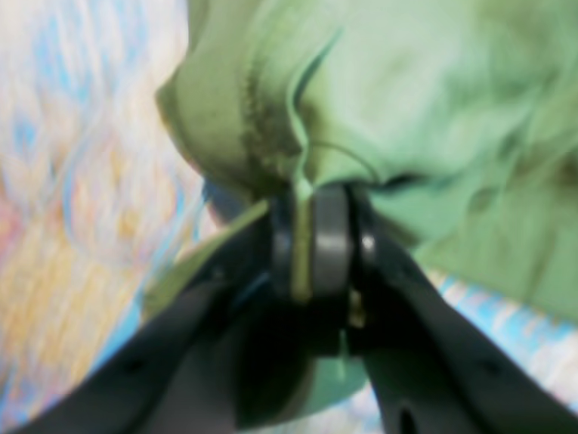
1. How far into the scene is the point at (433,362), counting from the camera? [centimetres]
6.5 cm, roughly.
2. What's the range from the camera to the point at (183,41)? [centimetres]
32.2 cm or so.
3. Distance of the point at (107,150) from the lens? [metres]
Maybe 0.310 m.
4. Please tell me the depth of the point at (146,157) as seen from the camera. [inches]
It's roughly 12.0 in from the lens.
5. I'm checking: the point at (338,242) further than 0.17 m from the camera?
No.
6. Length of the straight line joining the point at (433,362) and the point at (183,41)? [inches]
Estimated: 12.5 in.
